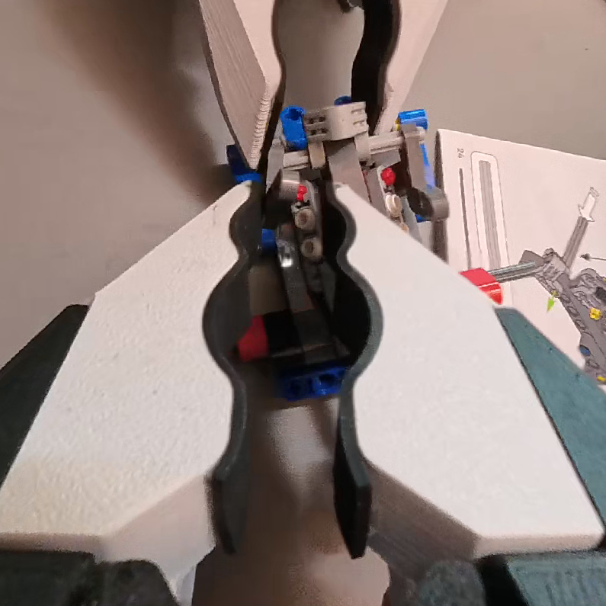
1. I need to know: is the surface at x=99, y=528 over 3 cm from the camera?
yes
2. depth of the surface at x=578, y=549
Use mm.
66 mm
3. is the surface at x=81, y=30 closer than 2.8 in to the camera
no
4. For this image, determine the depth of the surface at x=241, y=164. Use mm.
166 mm
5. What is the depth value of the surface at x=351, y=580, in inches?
6.9 in
